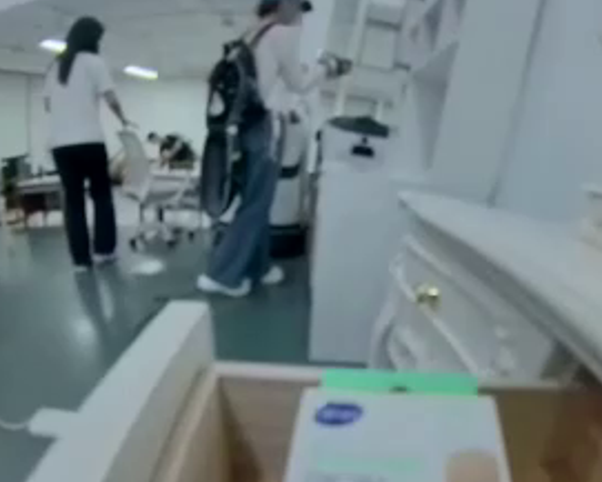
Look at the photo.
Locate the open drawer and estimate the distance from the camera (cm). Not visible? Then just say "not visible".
(201, 440), 13 centimeters
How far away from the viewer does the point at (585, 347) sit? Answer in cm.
13
